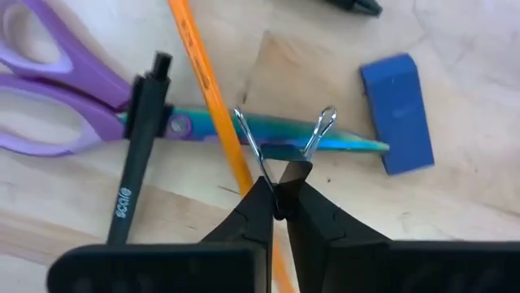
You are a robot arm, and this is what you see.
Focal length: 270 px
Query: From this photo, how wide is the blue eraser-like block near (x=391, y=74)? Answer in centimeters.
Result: About 2.0cm, judging by the image.
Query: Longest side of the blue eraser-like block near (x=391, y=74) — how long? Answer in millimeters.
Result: About 49mm, I think.
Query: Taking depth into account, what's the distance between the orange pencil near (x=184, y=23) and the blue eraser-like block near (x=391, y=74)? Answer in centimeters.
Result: Looks like 8.5cm.
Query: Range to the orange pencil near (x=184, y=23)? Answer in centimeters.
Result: That's 10.5cm.
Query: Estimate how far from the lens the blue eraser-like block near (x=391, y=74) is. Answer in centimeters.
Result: Somewhere near 10.6cm.
